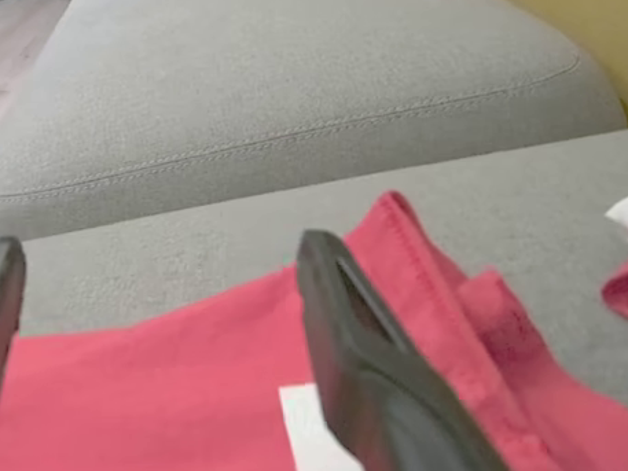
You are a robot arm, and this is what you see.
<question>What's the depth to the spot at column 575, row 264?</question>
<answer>Estimated at 28.6 cm.</answer>
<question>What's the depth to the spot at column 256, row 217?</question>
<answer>Estimated at 36.0 cm.</answer>
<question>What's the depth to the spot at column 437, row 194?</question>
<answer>Estimated at 35.9 cm.</answer>
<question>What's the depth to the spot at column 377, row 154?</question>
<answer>Estimated at 54.3 cm.</answer>
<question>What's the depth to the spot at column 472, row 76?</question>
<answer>Estimated at 56.5 cm.</answer>
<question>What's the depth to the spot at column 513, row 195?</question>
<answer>Estimated at 34.6 cm.</answer>
